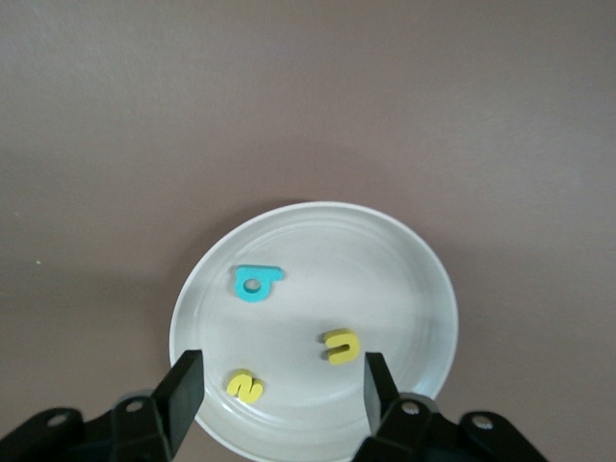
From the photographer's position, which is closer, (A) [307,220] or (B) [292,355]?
(A) [307,220]

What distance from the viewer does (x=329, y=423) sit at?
0.290 metres

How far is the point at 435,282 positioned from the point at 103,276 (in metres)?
0.229

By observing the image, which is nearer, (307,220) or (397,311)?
(307,220)

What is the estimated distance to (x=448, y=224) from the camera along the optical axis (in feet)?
0.906

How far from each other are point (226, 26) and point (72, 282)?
0.643 ft

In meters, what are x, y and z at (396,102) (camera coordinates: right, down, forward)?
(0.058, -0.089, 0.253)

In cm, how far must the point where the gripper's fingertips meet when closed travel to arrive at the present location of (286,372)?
12.4

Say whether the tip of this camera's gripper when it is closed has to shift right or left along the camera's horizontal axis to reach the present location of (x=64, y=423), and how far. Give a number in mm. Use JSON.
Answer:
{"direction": "left", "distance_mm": 58}

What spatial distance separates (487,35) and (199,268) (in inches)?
9.71

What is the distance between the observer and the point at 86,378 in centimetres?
26.4

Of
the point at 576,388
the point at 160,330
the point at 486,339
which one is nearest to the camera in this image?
the point at 160,330

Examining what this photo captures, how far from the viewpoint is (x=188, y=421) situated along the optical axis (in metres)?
0.136

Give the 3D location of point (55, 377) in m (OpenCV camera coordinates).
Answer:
(-0.181, 0.103, 0.261)

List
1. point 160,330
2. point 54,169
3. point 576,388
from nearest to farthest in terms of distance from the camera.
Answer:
point 54,169 < point 160,330 < point 576,388

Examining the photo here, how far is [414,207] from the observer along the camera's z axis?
10.62 inches

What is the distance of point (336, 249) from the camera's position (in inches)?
10.32

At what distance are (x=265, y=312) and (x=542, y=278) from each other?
0.221 m

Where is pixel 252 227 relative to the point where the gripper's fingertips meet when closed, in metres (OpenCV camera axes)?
(-0.026, -0.063, 0.072)

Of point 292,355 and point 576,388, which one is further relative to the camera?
point 576,388

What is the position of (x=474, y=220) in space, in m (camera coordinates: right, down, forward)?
(0.123, -0.009, 0.278)

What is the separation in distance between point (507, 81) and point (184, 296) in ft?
0.868

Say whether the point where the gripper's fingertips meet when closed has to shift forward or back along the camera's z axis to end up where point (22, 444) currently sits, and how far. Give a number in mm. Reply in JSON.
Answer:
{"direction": "back", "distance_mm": 68}

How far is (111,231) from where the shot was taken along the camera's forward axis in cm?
24.6

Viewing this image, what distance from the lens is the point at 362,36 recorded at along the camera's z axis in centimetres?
24.1

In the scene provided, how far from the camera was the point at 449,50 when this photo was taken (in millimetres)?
250

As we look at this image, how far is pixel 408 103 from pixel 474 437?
21.3cm
